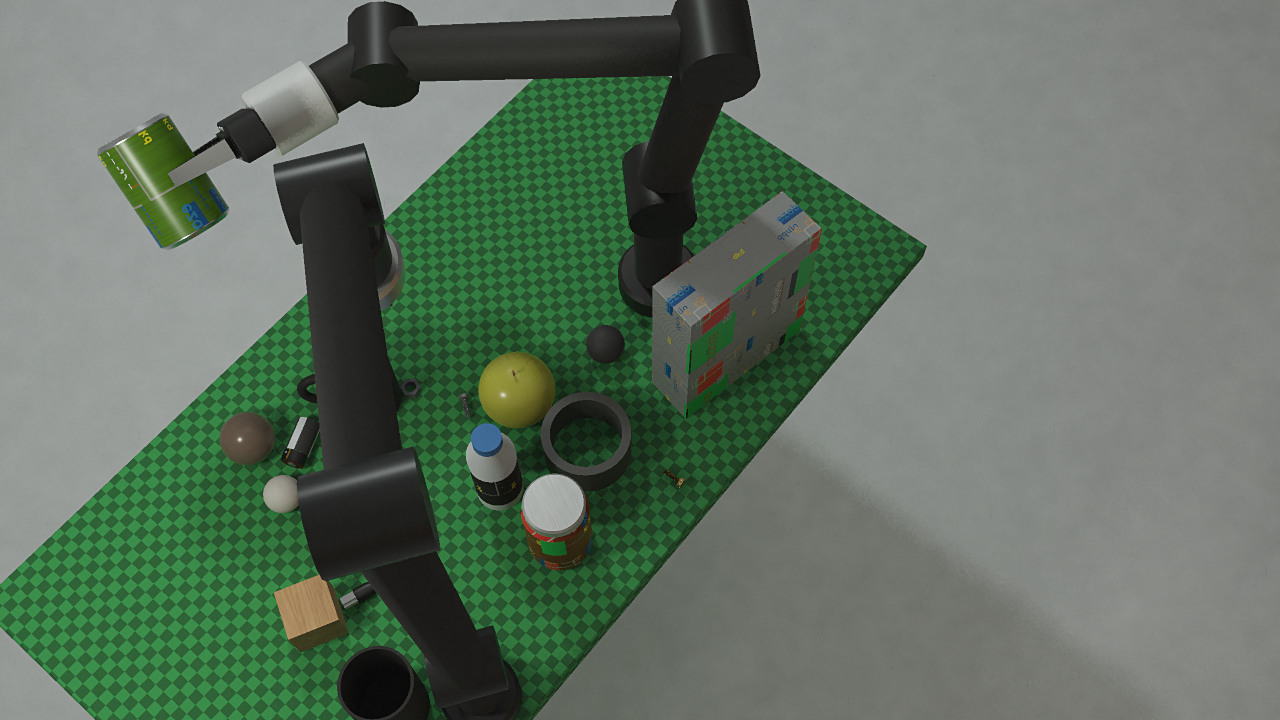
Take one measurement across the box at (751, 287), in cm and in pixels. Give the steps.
True size ≈ 22.9 cm
Opposite edges: (652, 365), (820, 235)
Apparent size = √((820 - 652)² + (365 - 235)²) = 212 px
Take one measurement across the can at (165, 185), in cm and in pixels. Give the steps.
True size ≈ 11.0 cm
Opposite edges: (129, 130), (198, 234)
Apparent size = √((198 - 129)² + (234 - 130)²) = 125 px
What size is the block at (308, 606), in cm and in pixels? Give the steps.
True size ≈ 6.5 cm
Opposite edges: (299, 582), (322, 643)
Apparent size = √((322 - 299)² + (643 - 582)²) = 65 px
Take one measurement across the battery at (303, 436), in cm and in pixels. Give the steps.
True size ≈ 5.3 cm
Opposite edges: (291, 465), (311, 419)
Apparent size = √((311 - 291)² + (465 - 419)²) = 50 px
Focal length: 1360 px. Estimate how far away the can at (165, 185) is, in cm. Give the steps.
Depth = focal length × true size / apparent size = 1360 × 11.0 / 125 = 119.7 cm
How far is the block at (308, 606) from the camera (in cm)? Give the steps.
Depth = focal length × true size / apparent size = 1360 × 6.5 / 65 = 136.0 cm
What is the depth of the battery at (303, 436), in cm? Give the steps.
Depth = focal length × true size / apparent size = 1360 × 5.3 / 50 = 144.2 cm
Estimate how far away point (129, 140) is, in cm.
123.3
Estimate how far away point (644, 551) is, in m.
1.423
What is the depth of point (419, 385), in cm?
149.6
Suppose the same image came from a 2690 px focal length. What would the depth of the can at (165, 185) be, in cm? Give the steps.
Depth = focal length × true size / apparent size = 2690 × 11.0 / 125 = 236.7 cm
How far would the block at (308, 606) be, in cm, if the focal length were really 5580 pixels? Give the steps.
Depth = focal length × true size / apparent size = 5580 × 6.5 / 65 = 558.0 cm
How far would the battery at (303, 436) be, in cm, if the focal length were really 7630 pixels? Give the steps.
Depth = focal length × true size / apparent size = 7630 × 5.3 / 50 = 808.8 cm
